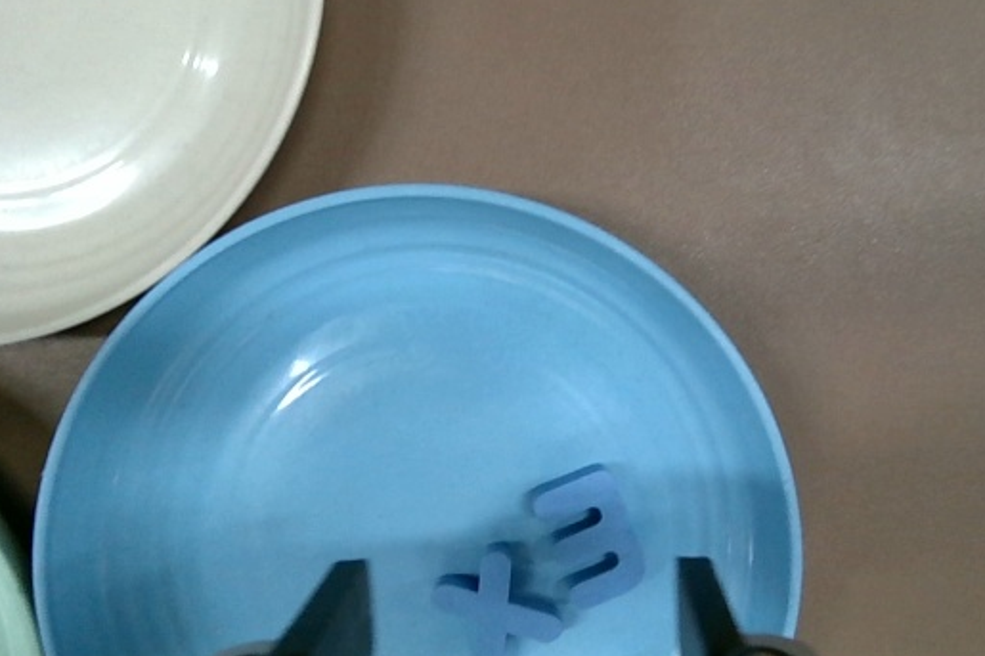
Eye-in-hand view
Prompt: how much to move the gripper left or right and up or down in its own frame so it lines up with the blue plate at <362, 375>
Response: left: 1.9 in, up: 1.5 in

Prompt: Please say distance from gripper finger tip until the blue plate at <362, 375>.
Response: 3.2 in

